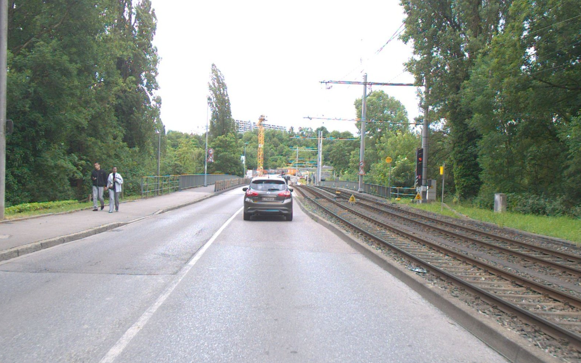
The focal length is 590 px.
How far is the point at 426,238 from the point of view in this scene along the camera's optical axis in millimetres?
17821

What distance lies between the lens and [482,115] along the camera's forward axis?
107 ft

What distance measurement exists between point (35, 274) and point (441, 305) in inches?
245

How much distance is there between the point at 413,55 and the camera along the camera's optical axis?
1578 inches

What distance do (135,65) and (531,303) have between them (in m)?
38.4

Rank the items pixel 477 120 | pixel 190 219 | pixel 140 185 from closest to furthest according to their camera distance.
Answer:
pixel 190 219 → pixel 477 120 → pixel 140 185

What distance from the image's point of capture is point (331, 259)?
37.3ft

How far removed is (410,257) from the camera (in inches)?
547

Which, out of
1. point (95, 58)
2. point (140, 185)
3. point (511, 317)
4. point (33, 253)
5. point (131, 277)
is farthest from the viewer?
point (140, 185)

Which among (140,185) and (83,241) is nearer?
(83,241)

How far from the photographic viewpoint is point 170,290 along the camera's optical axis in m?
8.19

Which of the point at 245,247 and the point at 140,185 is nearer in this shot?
the point at 245,247

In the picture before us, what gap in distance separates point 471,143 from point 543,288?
1103 inches

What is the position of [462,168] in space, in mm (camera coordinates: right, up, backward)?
(10963, 802, -37933)

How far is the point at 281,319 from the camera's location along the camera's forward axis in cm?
659

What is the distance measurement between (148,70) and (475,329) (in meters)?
40.5

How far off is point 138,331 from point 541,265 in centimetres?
1087

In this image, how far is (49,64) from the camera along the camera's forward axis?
25280 millimetres

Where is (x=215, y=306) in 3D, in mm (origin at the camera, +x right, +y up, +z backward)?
(-905, -1451, -7177)

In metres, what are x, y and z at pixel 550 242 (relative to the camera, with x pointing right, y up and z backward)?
(8.23, -1.84, -18.95)

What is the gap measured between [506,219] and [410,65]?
635 inches

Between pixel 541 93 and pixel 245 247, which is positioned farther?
pixel 541 93

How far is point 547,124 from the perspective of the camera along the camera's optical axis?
32.1m
